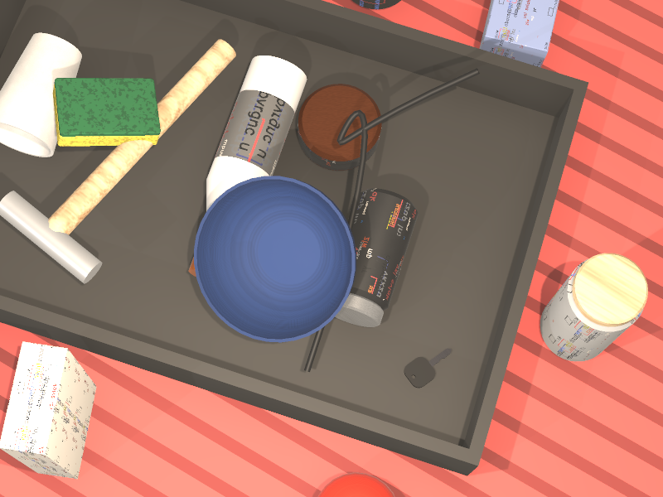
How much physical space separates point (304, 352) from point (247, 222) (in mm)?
141

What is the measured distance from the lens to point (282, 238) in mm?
1211

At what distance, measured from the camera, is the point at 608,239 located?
1.286 meters

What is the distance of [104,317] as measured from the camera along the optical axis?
4.072 ft

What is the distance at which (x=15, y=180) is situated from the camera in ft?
4.200

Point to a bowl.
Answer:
(274, 258)

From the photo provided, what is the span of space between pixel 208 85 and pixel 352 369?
1.056 feet

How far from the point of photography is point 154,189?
1282mm

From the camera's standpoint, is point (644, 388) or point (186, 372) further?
point (644, 388)

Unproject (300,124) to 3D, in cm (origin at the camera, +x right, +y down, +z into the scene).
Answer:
(-3.1, -12.5, 127.3)

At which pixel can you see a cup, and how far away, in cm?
[36,94], 123.3 cm

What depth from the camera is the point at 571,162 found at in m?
1.309

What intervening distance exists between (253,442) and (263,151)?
0.285 meters

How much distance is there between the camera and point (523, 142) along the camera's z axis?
4.302 feet

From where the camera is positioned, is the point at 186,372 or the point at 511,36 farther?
the point at 511,36

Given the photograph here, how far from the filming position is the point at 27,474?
1.197 meters

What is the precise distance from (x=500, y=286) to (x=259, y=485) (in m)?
0.311

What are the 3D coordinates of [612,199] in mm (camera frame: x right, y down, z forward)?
(290, -51, 1299)

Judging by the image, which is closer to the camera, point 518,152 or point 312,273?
point 312,273
